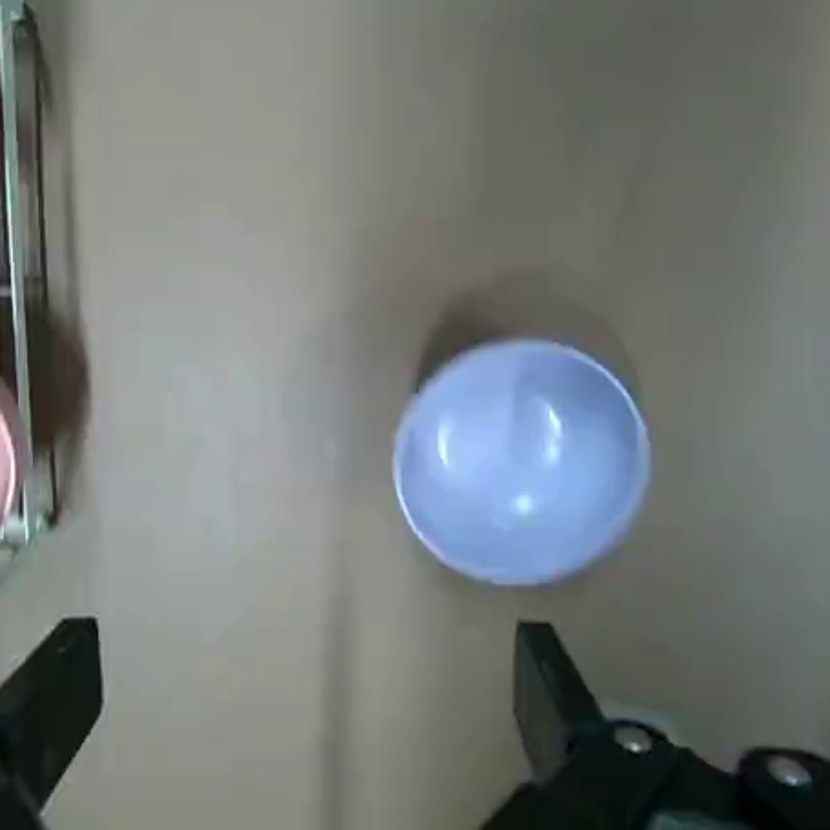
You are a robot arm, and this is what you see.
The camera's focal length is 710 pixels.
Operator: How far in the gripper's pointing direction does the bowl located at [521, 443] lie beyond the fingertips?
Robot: Close to 10.4in.
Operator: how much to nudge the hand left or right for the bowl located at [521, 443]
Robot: Best guess: 4.2in to the right.
